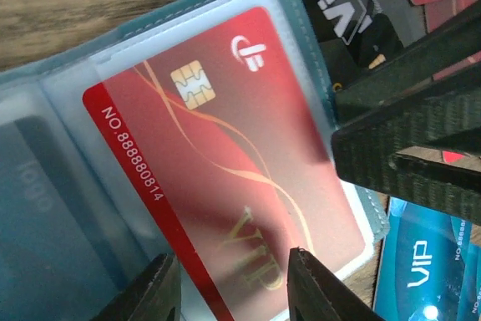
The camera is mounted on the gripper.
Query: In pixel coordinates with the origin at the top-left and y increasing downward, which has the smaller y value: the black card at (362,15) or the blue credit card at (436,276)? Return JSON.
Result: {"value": "the black card"}
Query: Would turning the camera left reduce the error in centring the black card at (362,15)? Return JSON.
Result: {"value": "no"}
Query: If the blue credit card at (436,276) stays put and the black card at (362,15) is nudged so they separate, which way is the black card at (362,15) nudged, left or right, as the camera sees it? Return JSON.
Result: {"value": "left"}
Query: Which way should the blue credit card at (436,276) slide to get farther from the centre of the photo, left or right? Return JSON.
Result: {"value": "right"}
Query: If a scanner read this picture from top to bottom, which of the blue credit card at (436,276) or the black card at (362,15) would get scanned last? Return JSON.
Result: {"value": "the blue credit card"}
